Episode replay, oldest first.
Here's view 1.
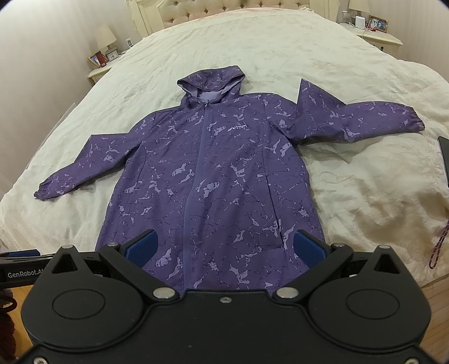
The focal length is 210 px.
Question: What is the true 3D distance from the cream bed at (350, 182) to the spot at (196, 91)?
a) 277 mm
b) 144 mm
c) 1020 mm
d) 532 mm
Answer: d

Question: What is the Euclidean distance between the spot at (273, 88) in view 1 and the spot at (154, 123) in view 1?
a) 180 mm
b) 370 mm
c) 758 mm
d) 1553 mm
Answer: b

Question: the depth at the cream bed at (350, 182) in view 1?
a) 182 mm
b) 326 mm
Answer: b

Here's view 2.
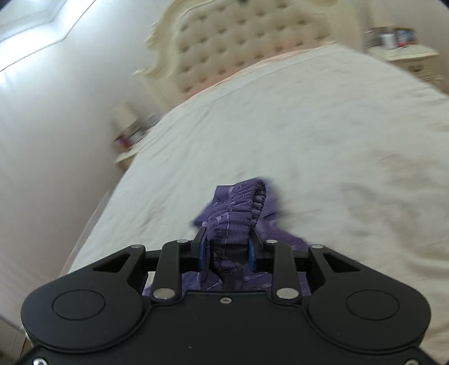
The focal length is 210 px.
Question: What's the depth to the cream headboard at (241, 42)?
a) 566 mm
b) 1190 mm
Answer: b

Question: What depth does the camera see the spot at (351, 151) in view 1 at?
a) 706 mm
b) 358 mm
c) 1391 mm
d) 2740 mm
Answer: b

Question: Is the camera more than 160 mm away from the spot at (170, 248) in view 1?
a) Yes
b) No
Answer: a

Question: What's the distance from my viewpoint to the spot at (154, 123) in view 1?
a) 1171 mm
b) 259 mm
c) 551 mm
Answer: c

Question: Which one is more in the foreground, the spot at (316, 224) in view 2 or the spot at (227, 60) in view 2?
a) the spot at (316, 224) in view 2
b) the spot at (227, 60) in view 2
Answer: a

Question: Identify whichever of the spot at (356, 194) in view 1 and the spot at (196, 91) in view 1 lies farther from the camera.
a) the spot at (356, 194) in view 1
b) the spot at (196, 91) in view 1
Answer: b

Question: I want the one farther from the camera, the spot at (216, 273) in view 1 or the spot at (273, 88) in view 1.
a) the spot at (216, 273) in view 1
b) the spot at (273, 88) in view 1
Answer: b

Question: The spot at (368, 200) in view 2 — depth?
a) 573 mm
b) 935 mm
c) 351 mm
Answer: c

